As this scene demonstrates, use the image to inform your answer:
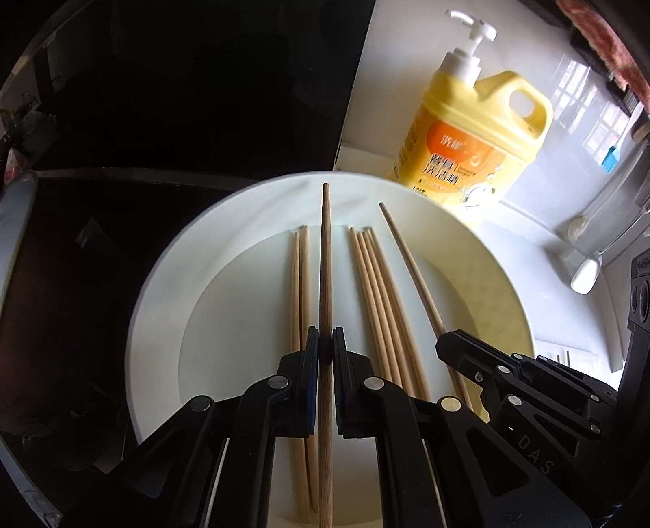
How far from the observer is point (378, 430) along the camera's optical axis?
63 mm

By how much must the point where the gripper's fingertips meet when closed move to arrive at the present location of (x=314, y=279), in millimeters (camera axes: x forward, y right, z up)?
(74, -8, 28)

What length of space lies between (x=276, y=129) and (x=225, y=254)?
130 mm

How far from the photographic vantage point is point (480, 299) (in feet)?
0.665

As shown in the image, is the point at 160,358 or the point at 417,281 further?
the point at 417,281

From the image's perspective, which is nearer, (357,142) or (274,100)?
(274,100)

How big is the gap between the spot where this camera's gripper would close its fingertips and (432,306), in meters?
0.075

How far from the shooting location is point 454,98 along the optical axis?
5.79 inches

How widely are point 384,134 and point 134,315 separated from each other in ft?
1.049

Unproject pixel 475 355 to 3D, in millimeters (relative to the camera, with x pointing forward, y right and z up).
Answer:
(109, 79, -44)

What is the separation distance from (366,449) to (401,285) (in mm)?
141

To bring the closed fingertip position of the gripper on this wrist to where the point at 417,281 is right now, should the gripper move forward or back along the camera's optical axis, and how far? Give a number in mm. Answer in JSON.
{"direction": "forward", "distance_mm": 33}

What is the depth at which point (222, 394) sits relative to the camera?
0.484ft

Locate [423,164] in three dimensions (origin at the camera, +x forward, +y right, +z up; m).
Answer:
(0.212, 0.095, 0.104)

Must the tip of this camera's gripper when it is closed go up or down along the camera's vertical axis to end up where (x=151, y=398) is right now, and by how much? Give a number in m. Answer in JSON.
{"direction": "down", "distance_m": 0.039}

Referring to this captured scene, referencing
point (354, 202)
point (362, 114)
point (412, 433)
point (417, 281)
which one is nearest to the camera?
point (412, 433)

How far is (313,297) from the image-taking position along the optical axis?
0.197 meters

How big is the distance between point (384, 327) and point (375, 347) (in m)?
0.017

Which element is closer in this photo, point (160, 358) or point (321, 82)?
point (160, 358)

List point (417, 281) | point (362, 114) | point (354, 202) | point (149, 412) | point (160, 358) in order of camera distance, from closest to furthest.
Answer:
1. point (149, 412)
2. point (160, 358)
3. point (417, 281)
4. point (354, 202)
5. point (362, 114)

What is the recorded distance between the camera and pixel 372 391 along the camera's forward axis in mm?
74

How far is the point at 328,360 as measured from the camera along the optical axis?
0.114 m

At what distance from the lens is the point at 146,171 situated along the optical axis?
0.258 m

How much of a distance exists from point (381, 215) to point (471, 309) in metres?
0.128

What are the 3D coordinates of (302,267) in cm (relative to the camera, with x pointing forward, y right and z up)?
(20.4, -1.8, 0.4)

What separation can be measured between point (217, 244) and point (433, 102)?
0.214 m

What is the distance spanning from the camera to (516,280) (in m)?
0.284
